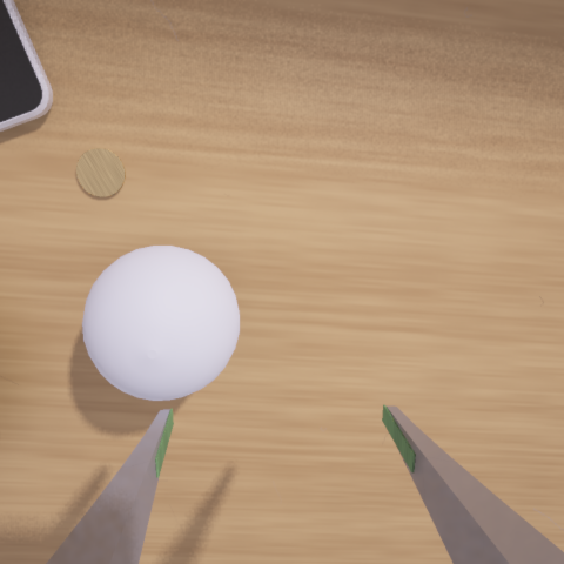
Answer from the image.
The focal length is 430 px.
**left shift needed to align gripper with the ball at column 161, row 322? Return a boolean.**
true

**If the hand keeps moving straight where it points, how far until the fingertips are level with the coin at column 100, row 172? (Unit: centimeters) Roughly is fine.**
9 centimeters

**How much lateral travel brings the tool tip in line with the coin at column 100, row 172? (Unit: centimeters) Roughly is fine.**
8 centimeters left

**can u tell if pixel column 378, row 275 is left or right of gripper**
right

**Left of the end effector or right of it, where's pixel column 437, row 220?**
right

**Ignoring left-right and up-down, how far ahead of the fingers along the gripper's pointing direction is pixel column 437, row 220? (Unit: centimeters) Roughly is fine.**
10 centimeters

